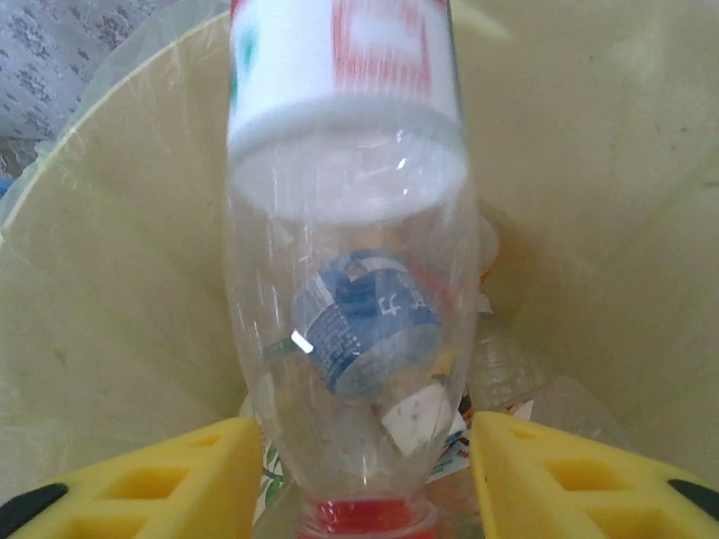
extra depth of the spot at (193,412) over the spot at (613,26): 2 inches
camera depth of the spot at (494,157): 10 inches
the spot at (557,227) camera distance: 10 inches
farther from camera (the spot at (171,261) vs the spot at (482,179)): the spot at (482,179)
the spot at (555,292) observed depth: 11 inches
